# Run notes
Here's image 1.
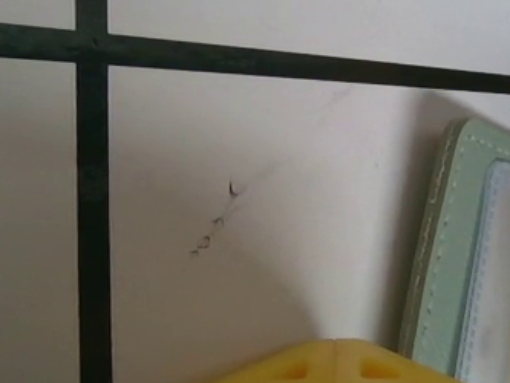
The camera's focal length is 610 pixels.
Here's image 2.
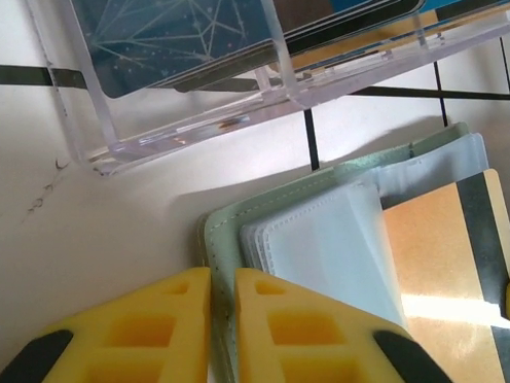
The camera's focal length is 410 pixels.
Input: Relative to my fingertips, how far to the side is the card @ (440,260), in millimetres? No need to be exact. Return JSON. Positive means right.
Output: {"right_mm": 74}
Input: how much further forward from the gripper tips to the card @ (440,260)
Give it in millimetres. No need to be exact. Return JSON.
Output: {"answer_mm": 36}
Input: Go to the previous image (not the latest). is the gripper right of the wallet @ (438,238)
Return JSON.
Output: {"answer": false}
